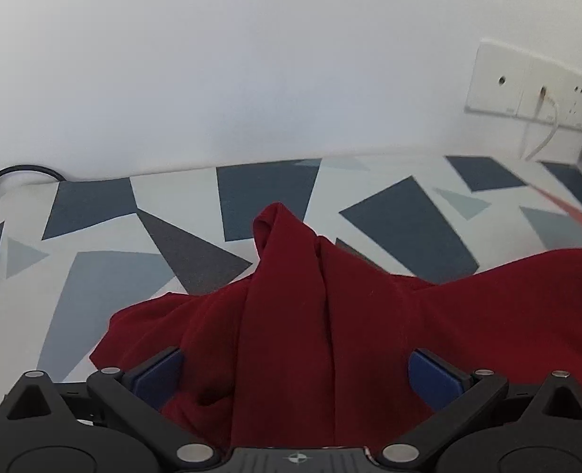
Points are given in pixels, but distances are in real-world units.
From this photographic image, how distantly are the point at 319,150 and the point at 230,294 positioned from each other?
254mm

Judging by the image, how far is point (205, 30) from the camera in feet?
0.913

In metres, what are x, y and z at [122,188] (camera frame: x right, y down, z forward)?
(-0.175, -0.052, 0.334)

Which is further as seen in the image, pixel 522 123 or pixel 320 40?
pixel 522 123

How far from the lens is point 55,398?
67 mm

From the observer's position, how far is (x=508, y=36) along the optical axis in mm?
308

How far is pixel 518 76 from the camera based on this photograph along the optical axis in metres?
0.342

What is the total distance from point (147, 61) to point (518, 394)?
1.177 ft

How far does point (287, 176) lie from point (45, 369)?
0.276 m

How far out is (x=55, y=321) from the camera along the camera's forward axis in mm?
222

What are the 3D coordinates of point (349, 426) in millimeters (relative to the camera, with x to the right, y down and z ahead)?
(24, 77, 127)

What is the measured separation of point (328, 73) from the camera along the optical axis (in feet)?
1.073

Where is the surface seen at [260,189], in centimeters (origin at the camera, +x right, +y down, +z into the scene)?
(-2.9, -4.5, 33.1)

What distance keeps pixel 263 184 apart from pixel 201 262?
11.1cm

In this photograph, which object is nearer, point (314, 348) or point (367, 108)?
point (314, 348)

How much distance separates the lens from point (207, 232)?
0.287 m

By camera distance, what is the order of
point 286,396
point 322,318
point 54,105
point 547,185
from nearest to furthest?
point 286,396 < point 322,318 < point 54,105 < point 547,185

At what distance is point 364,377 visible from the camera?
0.464 ft

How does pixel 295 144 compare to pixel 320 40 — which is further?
pixel 295 144

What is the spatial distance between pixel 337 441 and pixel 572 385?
93 millimetres

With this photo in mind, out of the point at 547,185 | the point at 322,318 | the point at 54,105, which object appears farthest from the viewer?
the point at 547,185

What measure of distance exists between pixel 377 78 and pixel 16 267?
409 mm

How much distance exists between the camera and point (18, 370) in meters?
0.189
